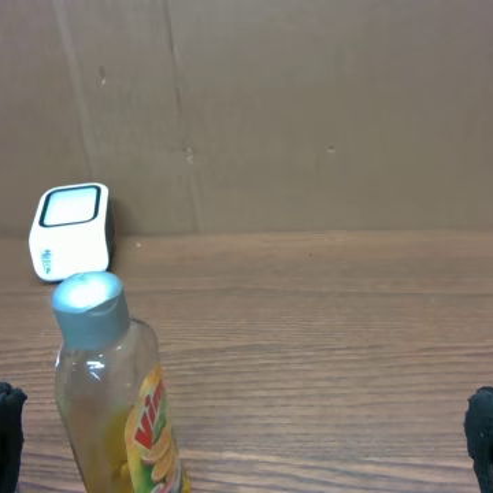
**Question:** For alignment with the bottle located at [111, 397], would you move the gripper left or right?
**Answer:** Left

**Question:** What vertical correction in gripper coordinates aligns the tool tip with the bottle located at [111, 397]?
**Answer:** Down by 0.077 m

